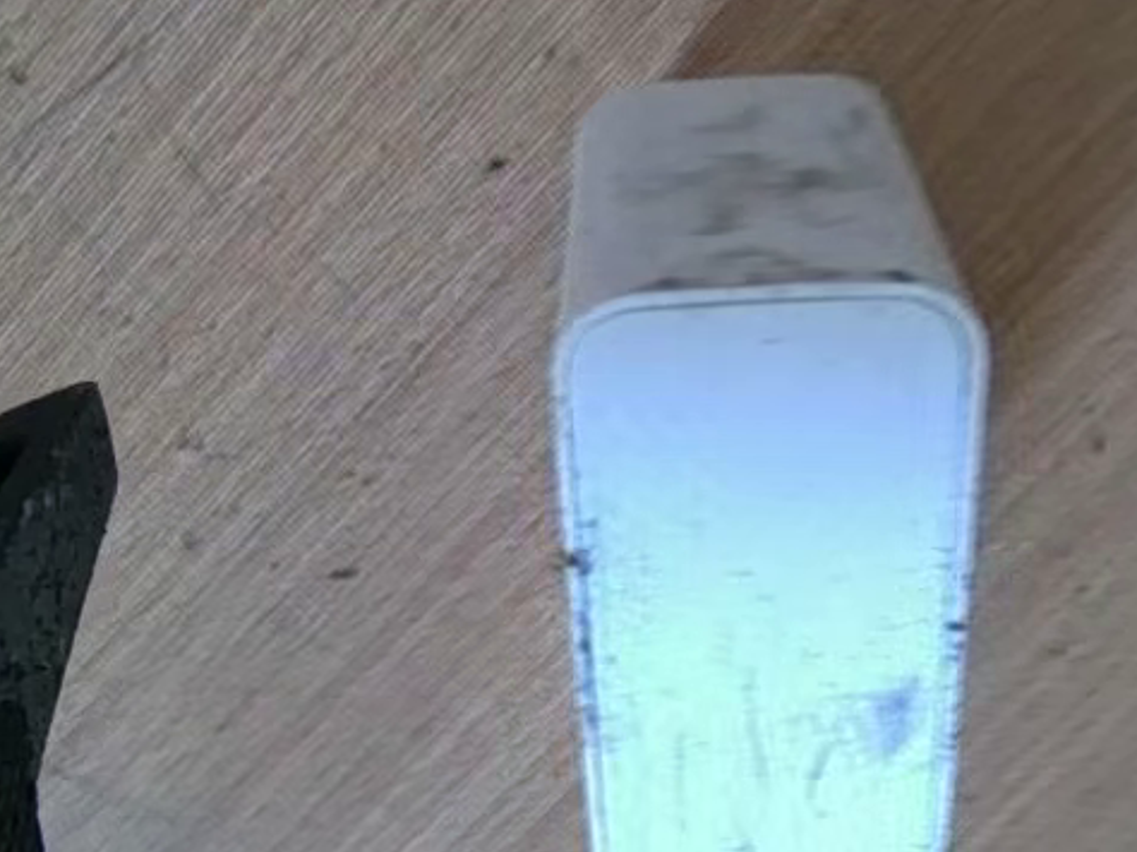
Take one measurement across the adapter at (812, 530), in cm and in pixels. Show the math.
Real size ≈ 2.9 cm
Edge pixels: (560, 530), (977, 530)
Size in the image = 977 − 560 = 417 px
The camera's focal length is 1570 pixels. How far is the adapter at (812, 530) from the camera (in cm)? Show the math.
Distance = focal length × real size / size in the image = 1570 × 2.9 / 417 = 10.9 cm
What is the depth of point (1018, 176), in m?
0.152
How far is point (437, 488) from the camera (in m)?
0.164
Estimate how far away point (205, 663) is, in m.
0.171
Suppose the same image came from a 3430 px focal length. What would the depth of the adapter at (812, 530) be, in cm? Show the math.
Distance = focal length × real size / size in the image = 3430 × 2.9 / 417 = 23.9 cm
